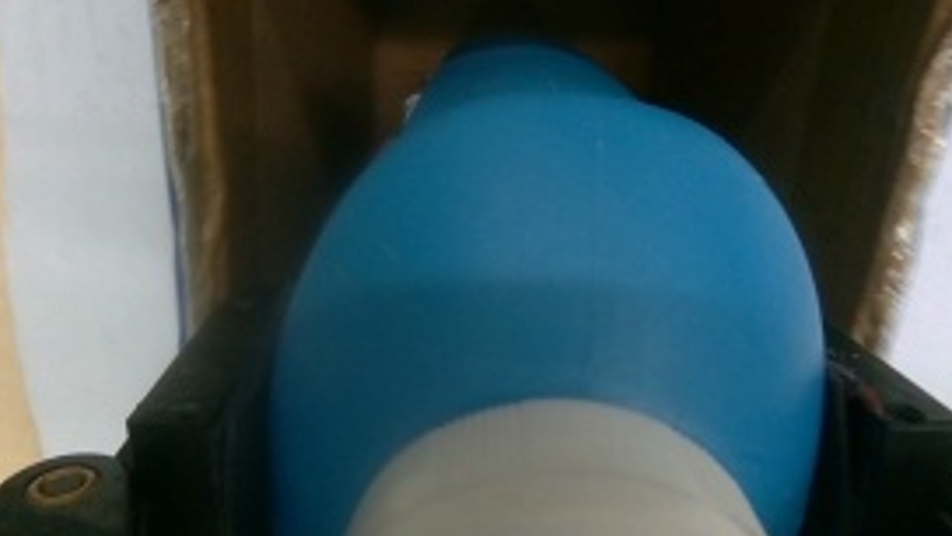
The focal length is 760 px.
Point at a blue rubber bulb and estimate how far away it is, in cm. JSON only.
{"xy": [558, 257], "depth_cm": 6.9}
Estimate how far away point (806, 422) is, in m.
0.074
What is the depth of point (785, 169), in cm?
12.9
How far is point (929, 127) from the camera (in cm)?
9.2
